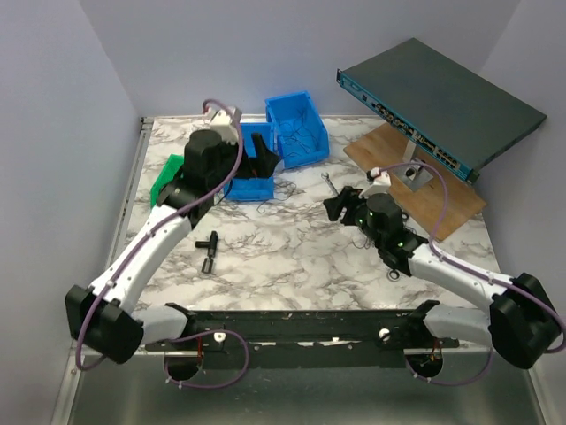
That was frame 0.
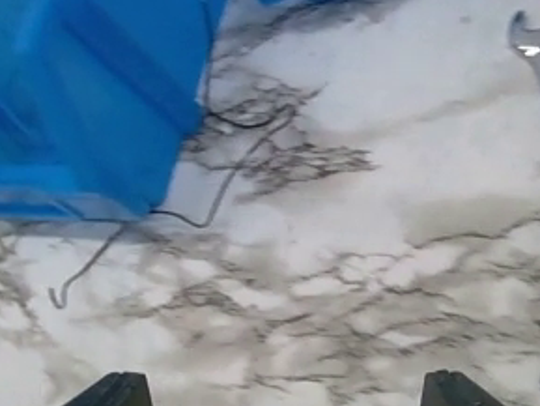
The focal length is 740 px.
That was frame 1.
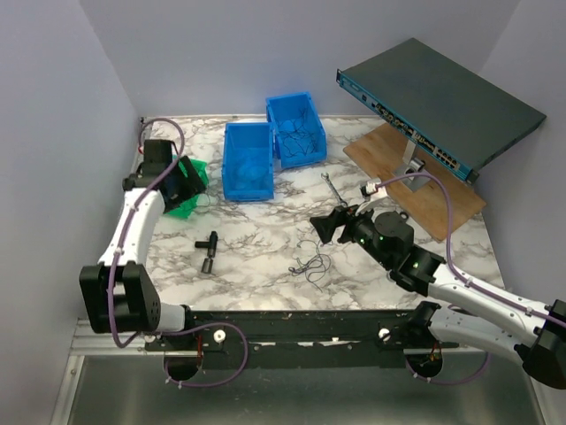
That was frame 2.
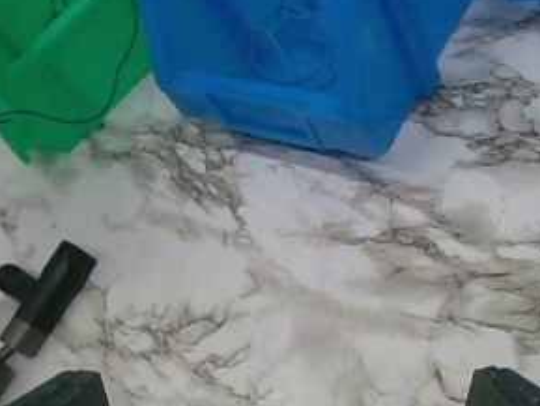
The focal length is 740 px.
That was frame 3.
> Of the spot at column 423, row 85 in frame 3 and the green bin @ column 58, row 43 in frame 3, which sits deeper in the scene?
The green bin @ column 58, row 43 in frame 3
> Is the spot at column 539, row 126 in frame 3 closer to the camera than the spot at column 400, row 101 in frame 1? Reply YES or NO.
NO
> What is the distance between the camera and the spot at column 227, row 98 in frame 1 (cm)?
39.9 centimetres
